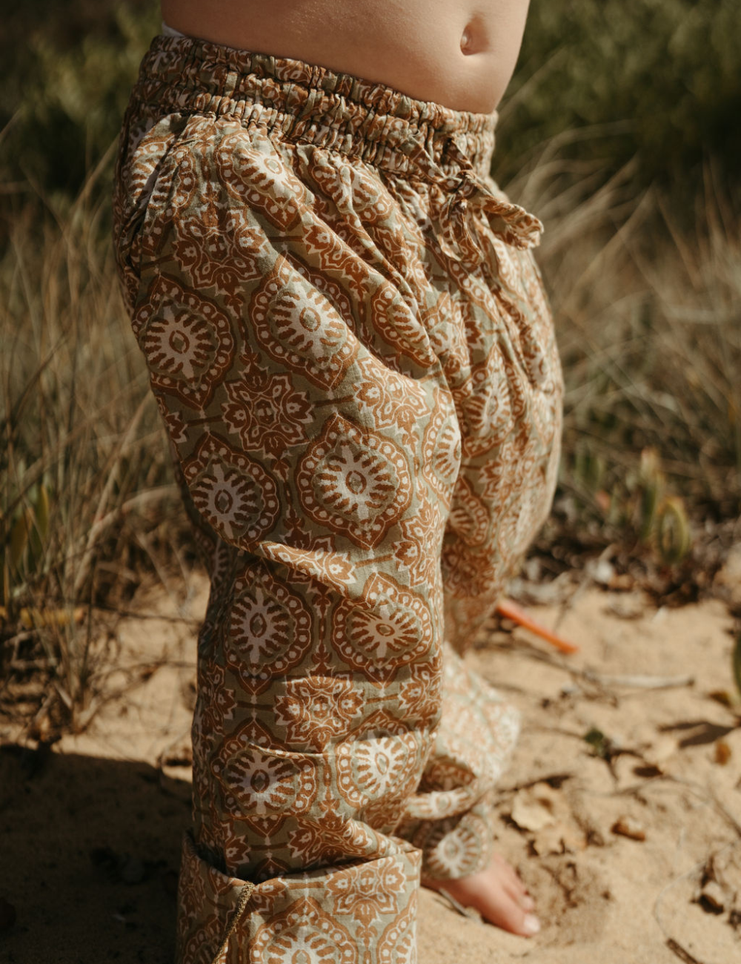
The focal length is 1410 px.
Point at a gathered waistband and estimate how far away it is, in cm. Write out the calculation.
Position in the image: (314, 107)
Endpoints: (144, 64), (490, 150)
Size in pixels = √((490 − 144)² + (150 − 64)²) = 357 px
Real size ≈ 16.5 cm
Distance = focal length × real size ÷ size in pixels = 1410 × 16.5 ÷ 357 = 65.2 cm
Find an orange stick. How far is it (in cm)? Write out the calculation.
Position in the image: (533, 626)
Endpoints: (497, 603), (577, 652)
Size in pixels = √((577 − 497)² + (652 − 603)²) = 94 px
Real size ≈ 7.0 cm
Distance = focal length × real size ÷ size in pixels = 1410 × 7.0 ÷ 94 = 105.0 cm
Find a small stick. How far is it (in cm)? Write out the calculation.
Position in the image: (638, 681)
Endpoints: (580, 674), (692, 683)
Size in pixels = √((692 − 580)² + (683 − 674)²) = 112 px
Real size ≈ 8.2 cm
Distance = focal length × real size ÷ size in pixels = 1410 × 8.2 ÷ 112 = 103.2 cm
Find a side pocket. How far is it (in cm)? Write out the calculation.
Position in the image: (141, 180)
Endpoints: (129, 305), (156, 116)
Size in pixels = √((156 − 129)² + (305 − 116)²) = 191 px
Real size ≈ 8.8 cm
Distance = focal length × real size ÷ size in pixels = 1410 × 8.8 ÷ 191 = 65.0 cm
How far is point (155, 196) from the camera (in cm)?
63.4
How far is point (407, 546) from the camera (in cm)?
65.8
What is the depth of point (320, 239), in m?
0.633
